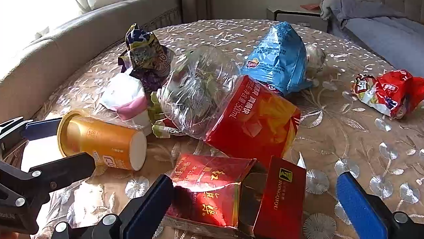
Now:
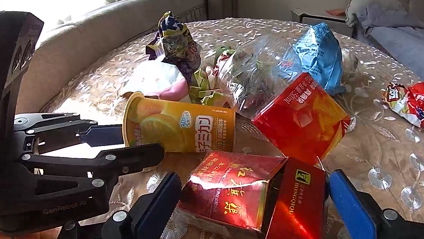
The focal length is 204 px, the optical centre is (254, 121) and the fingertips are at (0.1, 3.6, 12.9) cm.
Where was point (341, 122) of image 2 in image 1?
[291, 120]
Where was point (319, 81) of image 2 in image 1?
[282, 79]
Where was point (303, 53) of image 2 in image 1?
[266, 53]
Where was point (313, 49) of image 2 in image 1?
[275, 49]
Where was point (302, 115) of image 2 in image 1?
[251, 125]
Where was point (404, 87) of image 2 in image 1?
[373, 78]
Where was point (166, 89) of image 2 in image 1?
[126, 104]
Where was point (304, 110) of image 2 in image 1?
[252, 119]
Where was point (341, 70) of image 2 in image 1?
[304, 66]
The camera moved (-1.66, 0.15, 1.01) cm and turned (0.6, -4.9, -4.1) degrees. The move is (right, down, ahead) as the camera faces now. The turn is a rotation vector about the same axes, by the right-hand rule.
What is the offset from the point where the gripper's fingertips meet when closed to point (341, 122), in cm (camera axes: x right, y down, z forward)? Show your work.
Match in image 1: (291, 120)
Lens distortion: too large to triangulate
Estimated depth ≈ 14.4 cm
Right of the camera ≈ 6.5 cm
Down from the camera ≈ 0.1 cm
Offset = (right, down, depth) - fingertips = (6.5, 0.1, 14.4) - (0.1, 3.6, 12.9) = (6.4, -3.5, 1.5) cm
Would the fingertips close on that exact spot? no
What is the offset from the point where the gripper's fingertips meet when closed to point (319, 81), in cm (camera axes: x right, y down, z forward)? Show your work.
Match in image 1: (282, 79)
Lens distortion: too large to triangulate
Estimated depth ≈ 20.7 cm
Right of the camera ≈ 6.9 cm
Down from the camera ≈ -4.2 cm
Offset = (right, down, depth) - fingertips = (6.9, -4.2, 20.7) - (0.1, 3.6, 12.9) = (6.8, -7.8, 7.8) cm
Would the fingertips close on that exact spot? no
